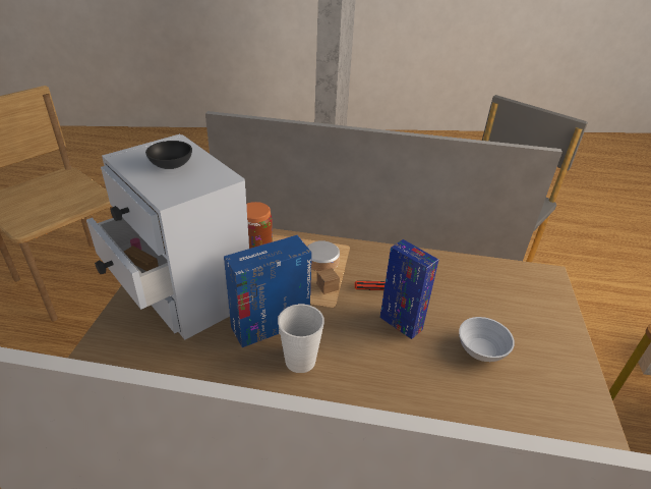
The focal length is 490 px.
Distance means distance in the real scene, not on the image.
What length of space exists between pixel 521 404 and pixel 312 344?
1.308 feet

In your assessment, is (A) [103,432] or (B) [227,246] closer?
(A) [103,432]

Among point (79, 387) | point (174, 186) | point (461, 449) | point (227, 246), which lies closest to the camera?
point (461, 449)

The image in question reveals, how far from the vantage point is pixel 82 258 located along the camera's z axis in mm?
2537

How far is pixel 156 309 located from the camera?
3.384ft

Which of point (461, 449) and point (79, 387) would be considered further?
point (79, 387)

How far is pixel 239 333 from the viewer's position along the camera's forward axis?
3.182 ft

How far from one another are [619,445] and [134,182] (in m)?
0.959

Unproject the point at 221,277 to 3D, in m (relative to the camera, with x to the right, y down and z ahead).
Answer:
(-0.206, 0.065, 0.978)

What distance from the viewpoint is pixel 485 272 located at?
1206 mm

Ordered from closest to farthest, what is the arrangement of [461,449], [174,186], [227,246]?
[461,449] < [174,186] < [227,246]

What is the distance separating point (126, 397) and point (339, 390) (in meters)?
0.420

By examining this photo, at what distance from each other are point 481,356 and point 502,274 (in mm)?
322

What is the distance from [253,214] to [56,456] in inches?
24.63

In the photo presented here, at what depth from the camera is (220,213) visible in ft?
2.940

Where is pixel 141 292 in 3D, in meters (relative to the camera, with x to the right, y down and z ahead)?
(-0.329, 0.087, 0.885)

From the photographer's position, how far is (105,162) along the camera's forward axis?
3.116 feet

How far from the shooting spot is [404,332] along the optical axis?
102.8cm

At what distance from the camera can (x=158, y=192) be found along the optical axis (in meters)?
0.855

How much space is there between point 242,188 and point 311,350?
0.322 metres

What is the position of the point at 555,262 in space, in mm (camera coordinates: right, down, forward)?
(1248, 96, 2677)

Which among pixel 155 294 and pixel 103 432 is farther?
pixel 155 294

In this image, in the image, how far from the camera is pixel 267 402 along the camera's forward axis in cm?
56.8
